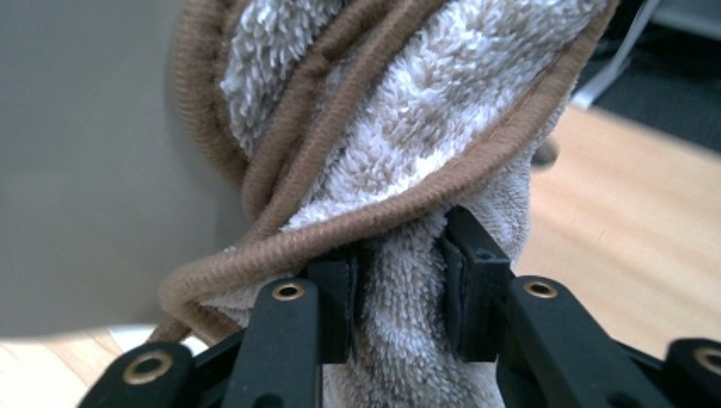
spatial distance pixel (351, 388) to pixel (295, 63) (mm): 74
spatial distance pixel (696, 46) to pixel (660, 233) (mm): 1940
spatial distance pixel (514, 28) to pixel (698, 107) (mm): 1919
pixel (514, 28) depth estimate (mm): 77
